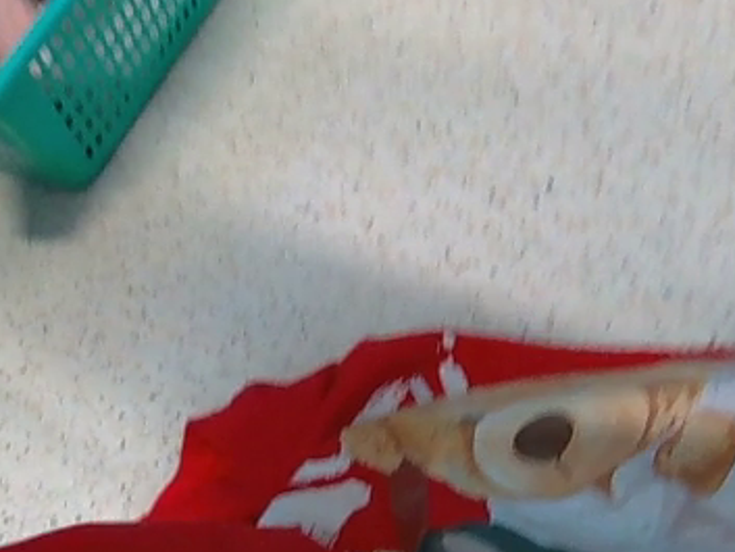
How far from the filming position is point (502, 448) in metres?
0.25

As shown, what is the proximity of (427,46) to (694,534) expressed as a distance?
31.2 centimetres

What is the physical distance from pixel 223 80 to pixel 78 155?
4.00 inches

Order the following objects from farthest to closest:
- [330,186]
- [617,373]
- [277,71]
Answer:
1. [277,71]
2. [330,186]
3. [617,373]

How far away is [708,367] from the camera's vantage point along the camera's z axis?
25.9 cm

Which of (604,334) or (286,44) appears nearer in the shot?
(604,334)

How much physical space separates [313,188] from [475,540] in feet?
0.83

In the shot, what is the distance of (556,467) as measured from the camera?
0.809 feet

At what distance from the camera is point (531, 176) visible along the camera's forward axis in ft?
1.30

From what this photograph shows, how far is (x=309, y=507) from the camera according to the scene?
0.945ft

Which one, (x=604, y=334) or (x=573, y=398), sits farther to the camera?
(x=604, y=334)

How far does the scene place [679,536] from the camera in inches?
9.56

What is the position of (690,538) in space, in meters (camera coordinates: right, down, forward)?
(0.097, 0.079, 0.244)

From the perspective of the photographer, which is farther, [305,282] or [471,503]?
[305,282]

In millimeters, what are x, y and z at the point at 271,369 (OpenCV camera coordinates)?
(-45, 44, 381)

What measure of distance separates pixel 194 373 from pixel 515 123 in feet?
0.66

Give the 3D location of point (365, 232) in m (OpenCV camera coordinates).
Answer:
(-0.001, -0.021, 0.410)

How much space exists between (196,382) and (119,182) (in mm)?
164

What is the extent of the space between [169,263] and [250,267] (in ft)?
0.17

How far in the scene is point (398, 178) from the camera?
423mm

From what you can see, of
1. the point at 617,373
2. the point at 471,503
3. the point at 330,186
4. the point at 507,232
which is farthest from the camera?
the point at 330,186

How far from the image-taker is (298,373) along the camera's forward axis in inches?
14.74

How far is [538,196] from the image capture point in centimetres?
38.8
